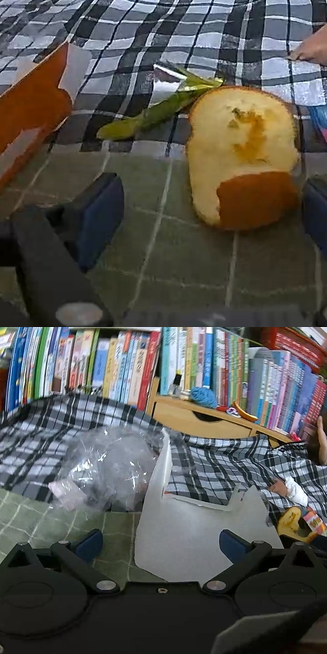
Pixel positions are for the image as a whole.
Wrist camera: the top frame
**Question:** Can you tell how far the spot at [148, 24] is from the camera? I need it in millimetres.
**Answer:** 313 millimetres

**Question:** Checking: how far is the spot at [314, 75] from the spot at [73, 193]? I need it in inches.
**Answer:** 5.6 inches

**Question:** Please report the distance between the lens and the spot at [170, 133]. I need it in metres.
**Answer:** 0.212 metres

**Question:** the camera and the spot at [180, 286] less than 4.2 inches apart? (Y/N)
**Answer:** N

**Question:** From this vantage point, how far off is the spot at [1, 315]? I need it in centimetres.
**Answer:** 6.0 centimetres

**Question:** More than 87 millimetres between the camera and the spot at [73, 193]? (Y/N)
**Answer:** Y

